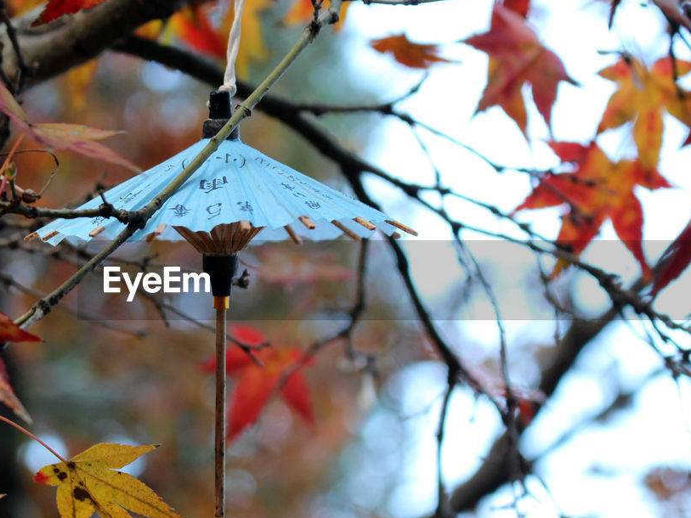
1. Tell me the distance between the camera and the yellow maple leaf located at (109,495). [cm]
About 26 cm.
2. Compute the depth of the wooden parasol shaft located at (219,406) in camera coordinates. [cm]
25 cm, roughly.
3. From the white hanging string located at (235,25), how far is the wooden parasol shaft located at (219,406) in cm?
About 11 cm.
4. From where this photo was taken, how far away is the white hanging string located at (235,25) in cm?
It's about 26 cm away.
